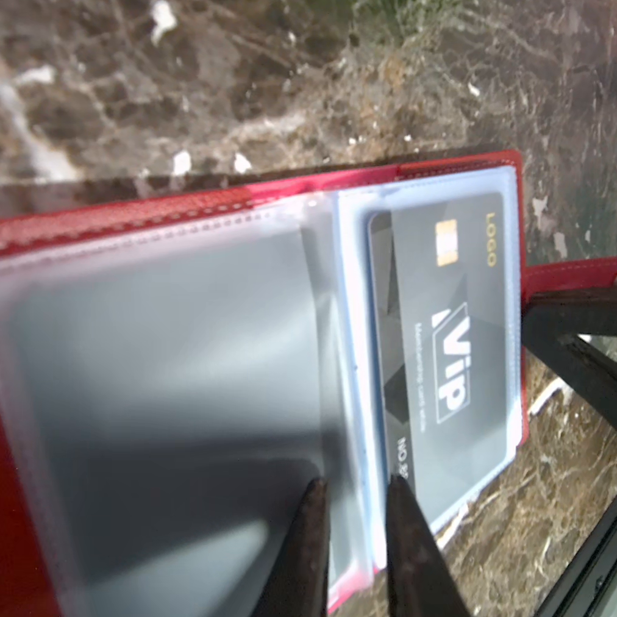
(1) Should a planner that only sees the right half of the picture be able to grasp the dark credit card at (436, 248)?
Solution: yes
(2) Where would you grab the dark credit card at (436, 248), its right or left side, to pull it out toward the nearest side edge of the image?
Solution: right
